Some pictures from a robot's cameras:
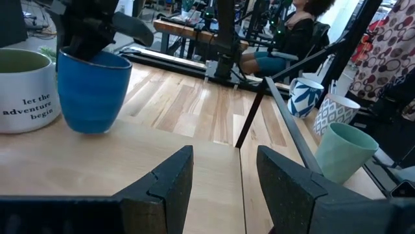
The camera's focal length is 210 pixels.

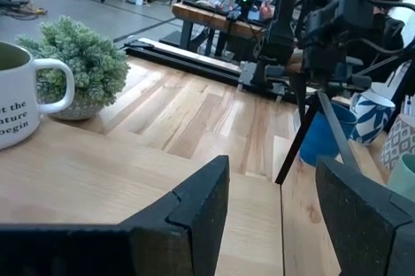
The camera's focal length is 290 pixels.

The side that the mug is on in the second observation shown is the left.
